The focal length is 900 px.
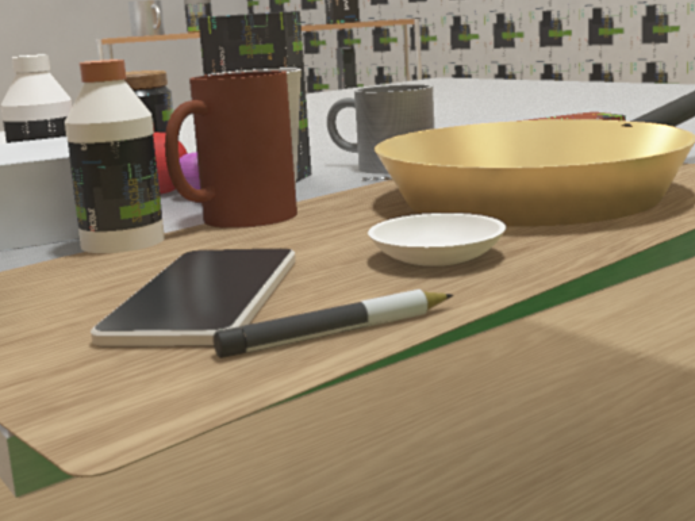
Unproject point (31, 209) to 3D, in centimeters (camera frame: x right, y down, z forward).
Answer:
(-22.5, -3.7, 64.5)

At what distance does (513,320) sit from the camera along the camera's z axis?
51.7cm

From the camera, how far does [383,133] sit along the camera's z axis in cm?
83.5

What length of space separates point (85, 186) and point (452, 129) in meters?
0.333

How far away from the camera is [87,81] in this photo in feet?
1.969

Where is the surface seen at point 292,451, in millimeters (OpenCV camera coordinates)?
(-101, 353, 1704)

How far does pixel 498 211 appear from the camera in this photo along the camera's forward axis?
609 millimetres

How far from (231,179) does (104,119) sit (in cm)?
10.3

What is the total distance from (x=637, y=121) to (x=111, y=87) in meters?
0.431

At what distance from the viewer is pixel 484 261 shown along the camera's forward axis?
1.759 ft

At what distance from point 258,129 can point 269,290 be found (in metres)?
0.190

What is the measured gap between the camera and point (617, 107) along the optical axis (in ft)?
4.042

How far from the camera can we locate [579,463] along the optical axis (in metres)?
1.590

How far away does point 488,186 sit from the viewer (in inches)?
23.47

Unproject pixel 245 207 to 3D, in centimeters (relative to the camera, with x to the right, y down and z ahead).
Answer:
(-7.4, -3.8, 65.9)

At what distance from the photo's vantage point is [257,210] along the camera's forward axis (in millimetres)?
661

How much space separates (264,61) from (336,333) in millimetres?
437
